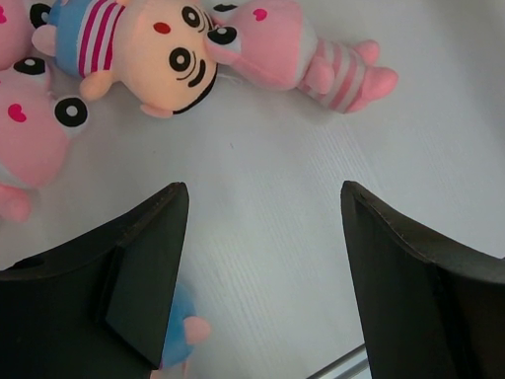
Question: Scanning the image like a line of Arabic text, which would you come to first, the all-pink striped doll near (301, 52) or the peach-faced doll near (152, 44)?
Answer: the all-pink striped doll

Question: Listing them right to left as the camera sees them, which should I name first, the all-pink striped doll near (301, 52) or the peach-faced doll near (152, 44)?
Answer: the all-pink striped doll

